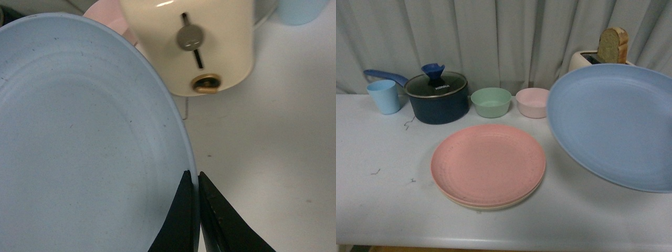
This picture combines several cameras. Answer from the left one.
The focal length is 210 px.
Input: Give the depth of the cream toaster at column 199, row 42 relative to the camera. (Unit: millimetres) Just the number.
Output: 174
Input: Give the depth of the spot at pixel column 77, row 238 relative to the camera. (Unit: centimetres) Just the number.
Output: 13.3
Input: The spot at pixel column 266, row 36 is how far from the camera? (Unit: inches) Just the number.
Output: 12.2
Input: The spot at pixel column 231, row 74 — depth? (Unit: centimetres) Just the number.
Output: 25.6
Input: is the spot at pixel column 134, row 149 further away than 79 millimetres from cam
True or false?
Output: True
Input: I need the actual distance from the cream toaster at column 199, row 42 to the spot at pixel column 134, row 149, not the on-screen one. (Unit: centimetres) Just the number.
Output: 10.8
